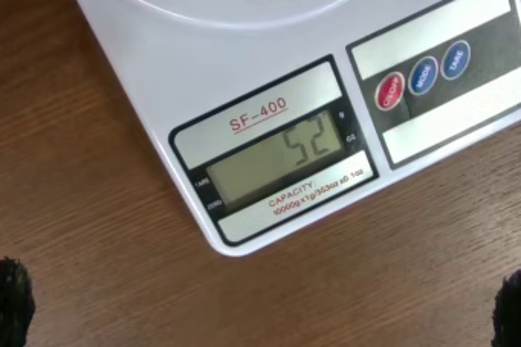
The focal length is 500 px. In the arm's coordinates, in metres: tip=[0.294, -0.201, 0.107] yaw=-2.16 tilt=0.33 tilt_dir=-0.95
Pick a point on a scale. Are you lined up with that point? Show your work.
Scale: at (307, 95)
Spot straight below the gripper: (240, 172)
Error right in the image ≈ 0.025 m
Error up in the image ≈ 0.030 m
Image right, in the arm's axes = (cos(yaw), sin(yaw)) = (cos(-2.16), sin(-2.16)) = (-0.556, -0.831)
Image up, in the arm's axes = (-sin(yaw), cos(yaw)) = (0.831, -0.556)
Move = error right · image right + error up · image up = 0.025 · (-0.556, -0.831) + 0.030 · (0.831, -0.556) = (0.011, -0.037) m
New position = tip + move = (0.294, -0.201) + (0.011, -0.037) = (0.305, -0.238) m
Distance to move = √(0.011² + (-0.037)²) = 0.039 m
Lined up (within 0.02 m)? 0.039 ≥ 0.02, so no
